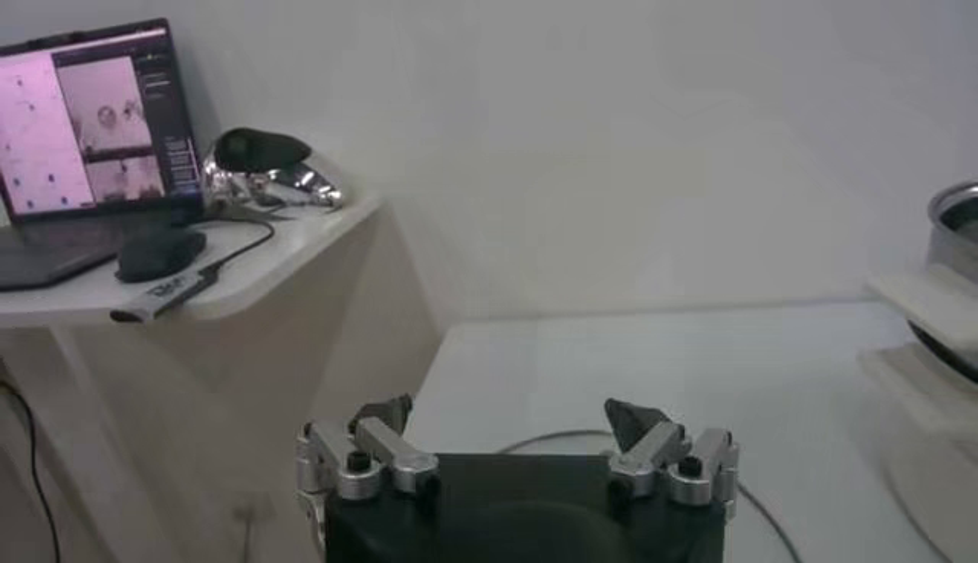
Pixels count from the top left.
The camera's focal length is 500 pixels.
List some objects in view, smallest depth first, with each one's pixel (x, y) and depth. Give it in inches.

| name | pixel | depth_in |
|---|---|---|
| black computer mouse | [158, 254] | 18.8 |
| shiny silver object | [304, 182] | 25.7 |
| laptop | [98, 150] | 28.6 |

